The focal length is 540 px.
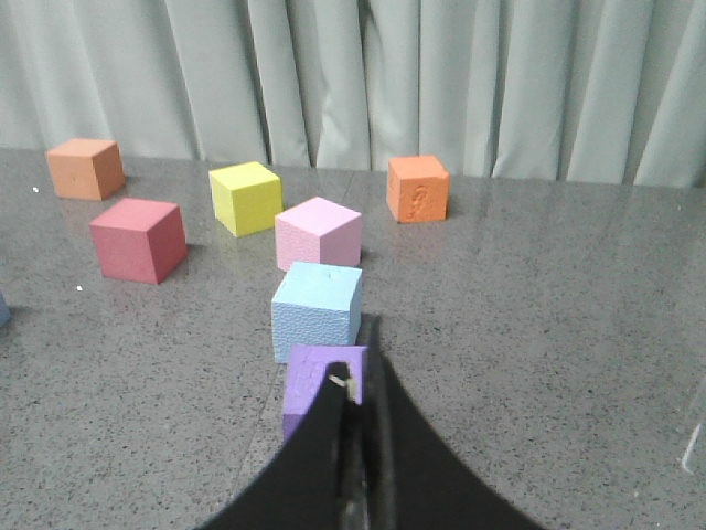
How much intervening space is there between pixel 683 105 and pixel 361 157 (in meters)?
0.412

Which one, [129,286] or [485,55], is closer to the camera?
[129,286]

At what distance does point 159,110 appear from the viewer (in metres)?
0.794

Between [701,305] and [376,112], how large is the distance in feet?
1.480

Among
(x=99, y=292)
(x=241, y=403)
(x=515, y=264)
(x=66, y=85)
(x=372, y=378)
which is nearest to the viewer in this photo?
(x=372, y=378)

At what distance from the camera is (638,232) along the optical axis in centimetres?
62.6

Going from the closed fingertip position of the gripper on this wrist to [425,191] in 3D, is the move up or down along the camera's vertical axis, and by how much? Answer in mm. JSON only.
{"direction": "up", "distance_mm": 102}

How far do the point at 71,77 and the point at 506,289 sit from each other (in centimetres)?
68.4

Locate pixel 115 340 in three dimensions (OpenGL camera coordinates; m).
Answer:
(-0.195, -0.074, -0.456)

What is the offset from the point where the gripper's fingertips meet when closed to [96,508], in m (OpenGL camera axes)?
(-0.154, -0.121, -0.210)

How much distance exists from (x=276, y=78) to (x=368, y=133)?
14.7 cm

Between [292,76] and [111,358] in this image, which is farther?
[292,76]

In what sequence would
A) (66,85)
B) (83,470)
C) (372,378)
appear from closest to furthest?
(372,378)
(83,470)
(66,85)

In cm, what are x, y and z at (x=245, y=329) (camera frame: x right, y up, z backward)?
(-9.0, -6.7, -47.1)

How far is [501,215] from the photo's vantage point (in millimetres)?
661

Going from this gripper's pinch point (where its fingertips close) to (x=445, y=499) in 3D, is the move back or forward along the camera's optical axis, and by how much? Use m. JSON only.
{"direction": "back", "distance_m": 0.050}

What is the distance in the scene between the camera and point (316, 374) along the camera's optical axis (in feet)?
1.117

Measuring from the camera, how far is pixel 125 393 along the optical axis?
405 mm

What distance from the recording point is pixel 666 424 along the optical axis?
38.4cm

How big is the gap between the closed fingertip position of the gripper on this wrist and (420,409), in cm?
29.4

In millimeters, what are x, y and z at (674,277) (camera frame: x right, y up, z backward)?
(324, -25, -546)

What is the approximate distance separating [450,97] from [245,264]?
36.4 centimetres

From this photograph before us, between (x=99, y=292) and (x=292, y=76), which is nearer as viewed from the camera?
(x=99, y=292)

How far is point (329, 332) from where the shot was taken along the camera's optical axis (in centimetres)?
40.9

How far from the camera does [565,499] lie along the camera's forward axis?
33.3cm

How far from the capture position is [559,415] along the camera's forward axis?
15.36 inches

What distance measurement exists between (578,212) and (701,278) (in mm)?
162
